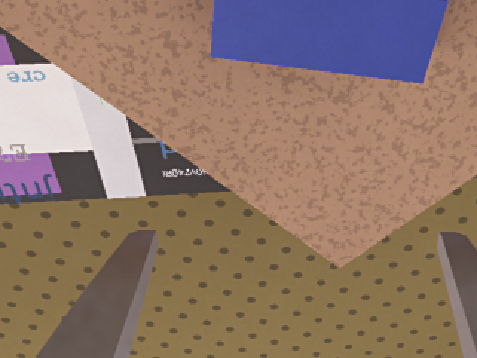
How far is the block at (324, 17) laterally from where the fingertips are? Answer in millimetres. 7 to the right
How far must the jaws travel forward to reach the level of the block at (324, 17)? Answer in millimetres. 74
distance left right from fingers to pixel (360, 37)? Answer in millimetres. 17 to the right
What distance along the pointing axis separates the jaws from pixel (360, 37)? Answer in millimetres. 74
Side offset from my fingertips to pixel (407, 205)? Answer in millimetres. 41 to the right
